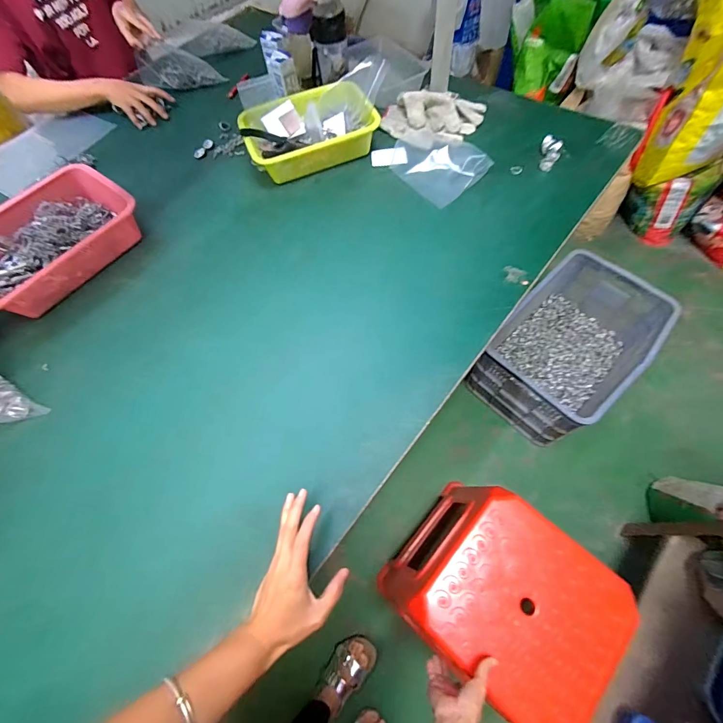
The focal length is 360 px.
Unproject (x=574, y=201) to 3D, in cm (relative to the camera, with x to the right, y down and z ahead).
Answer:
(39.1, -29.4, 65.5)

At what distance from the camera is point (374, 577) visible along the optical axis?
1.017 m

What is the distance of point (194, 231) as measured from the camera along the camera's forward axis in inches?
27.27

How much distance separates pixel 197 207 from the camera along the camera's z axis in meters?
0.727

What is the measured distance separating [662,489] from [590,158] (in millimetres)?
960

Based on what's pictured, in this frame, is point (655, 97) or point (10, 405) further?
point (655, 97)

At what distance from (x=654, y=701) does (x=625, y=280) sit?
109.2 cm

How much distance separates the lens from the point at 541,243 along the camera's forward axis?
2.042ft

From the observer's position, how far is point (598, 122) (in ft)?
2.511

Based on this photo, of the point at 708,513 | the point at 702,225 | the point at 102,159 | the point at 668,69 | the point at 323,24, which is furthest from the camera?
the point at 702,225

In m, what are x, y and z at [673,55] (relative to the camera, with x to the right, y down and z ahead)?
(1.130, -1.109, 1.288)

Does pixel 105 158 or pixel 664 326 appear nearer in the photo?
pixel 105 158

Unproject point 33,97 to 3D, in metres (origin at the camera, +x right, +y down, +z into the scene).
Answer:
(-0.783, -0.628, 0.848)

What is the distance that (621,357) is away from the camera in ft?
4.110

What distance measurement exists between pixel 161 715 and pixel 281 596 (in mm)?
124

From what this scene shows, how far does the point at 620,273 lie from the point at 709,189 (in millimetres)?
748

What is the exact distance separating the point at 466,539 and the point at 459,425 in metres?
0.615

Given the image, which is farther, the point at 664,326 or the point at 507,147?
the point at 664,326

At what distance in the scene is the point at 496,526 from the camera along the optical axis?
65.2cm

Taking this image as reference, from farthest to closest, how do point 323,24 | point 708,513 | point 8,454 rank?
point 708,513 → point 323,24 → point 8,454

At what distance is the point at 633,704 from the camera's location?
0.751 m

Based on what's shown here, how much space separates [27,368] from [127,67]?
934mm

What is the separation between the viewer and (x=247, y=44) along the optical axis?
3.413 ft
